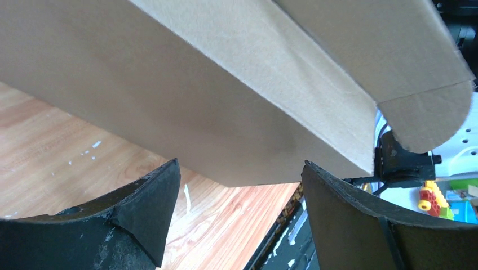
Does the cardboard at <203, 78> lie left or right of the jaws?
Left
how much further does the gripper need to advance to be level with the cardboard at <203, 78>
1.7 centimetres
